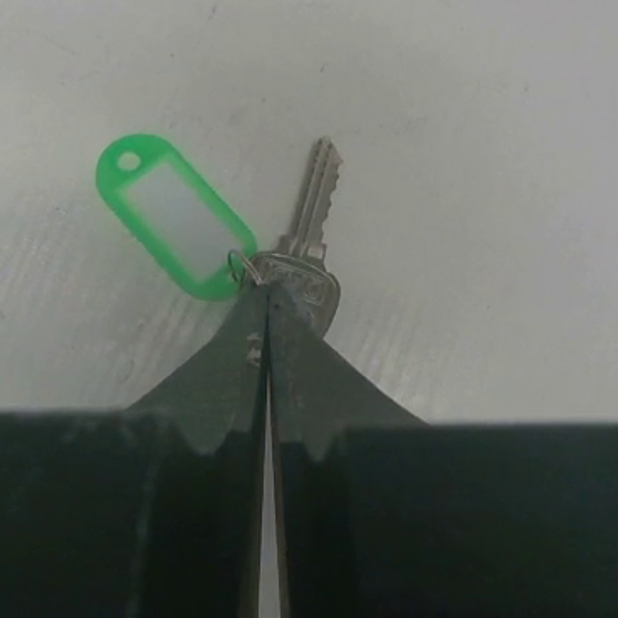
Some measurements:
Q: Do you know how wide the green tag at pixel (162, 199) is (cm)? Use a full sentence.
A: The green tag at pixel (162, 199) is approximately 2.3 cm in width.
Q: How far does the camera sit from the green tag at pixel (162, 199) (cm)? Use a full sentence.
A: The green tag at pixel (162, 199) appears at a camera distance of 16.4 cm.
Q: Please estimate the real-world length of the green tag at pixel (162, 199), taking its longest visible dimension. Report lengths in cm. Use a full sentence.
A: The length of the green tag at pixel (162, 199) is about 4.5 cm.
